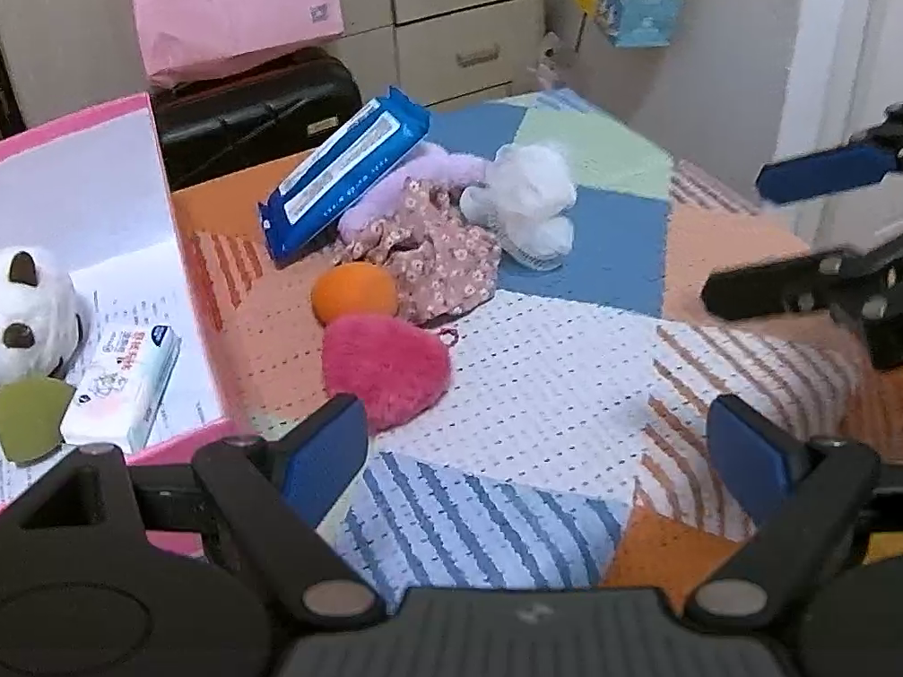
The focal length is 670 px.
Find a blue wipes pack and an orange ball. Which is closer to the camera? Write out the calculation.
Blue wipes pack: pixel (344, 171), depth: about 39.8 cm
Orange ball: pixel (355, 292), depth: about 33.7 cm
Comparison: 33.7 < 39.8
Closer to the camera: orange ball
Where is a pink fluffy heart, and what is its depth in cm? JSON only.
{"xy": [385, 364], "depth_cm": 29.6}
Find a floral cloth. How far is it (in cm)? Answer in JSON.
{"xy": [434, 256], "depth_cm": 36.7}
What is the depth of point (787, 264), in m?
0.192
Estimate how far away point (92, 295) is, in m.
0.369
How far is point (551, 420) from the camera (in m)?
0.313
